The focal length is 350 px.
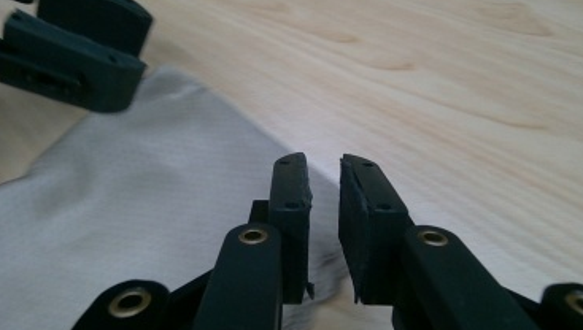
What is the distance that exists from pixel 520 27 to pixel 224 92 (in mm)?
159

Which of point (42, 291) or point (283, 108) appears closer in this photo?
point (42, 291)

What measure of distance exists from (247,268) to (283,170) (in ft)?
0.113

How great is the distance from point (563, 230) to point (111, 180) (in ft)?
0.589

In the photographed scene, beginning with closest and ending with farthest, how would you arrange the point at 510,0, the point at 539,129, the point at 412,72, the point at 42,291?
the point at 42,291, the point at 539,129, the point at 412,72, the point at 510,0

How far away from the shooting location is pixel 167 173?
14.9 centimetres

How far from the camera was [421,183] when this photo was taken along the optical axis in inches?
5.48

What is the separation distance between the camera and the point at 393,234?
0.073 m

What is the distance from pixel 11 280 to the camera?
128 mm

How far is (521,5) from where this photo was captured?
0.192 metres

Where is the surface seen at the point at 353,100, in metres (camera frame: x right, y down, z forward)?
(0.029, -0.030, 0.164)

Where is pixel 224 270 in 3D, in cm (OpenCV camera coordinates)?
(-1.2, 1.9, 6.1)

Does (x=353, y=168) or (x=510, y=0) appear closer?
(x=353, y=168)

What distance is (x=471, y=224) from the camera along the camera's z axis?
12.9 cm

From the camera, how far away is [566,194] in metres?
0.133

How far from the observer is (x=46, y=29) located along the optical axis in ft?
0.373

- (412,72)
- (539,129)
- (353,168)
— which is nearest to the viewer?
(353,168)

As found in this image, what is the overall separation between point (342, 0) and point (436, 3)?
53 mm

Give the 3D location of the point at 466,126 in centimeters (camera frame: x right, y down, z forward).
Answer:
(7.7, -1.7, 15.2)

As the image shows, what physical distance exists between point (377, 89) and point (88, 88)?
12.2 centimetres

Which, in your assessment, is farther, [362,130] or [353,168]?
[362,130]

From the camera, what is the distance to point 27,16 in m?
0.113

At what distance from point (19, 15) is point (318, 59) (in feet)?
0.398
